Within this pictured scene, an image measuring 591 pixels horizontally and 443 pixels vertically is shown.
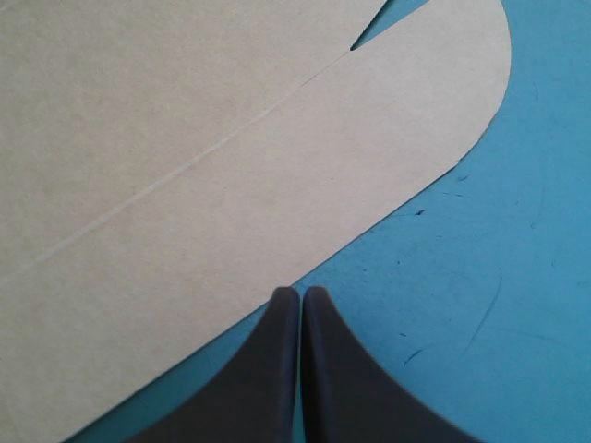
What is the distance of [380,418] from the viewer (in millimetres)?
65

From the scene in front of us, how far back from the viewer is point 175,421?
6.4cm

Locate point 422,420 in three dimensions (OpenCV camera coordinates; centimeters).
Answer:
(1.8, 3.1, 6.5)

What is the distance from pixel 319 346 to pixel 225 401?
0.081 feet

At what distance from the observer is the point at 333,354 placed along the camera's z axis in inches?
3.36

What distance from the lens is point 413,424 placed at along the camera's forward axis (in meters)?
0.064

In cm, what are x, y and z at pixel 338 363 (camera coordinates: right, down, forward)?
(0.8, 2.9, 8.3)

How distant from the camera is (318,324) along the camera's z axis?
9.7 centimetres

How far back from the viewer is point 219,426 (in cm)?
6.2

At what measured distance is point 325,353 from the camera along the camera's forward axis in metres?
0.086

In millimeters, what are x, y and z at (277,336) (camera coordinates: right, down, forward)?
(-3, 27, 92)

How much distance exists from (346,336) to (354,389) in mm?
19

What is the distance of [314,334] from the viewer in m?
0.094

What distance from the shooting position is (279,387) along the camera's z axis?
7.5cm
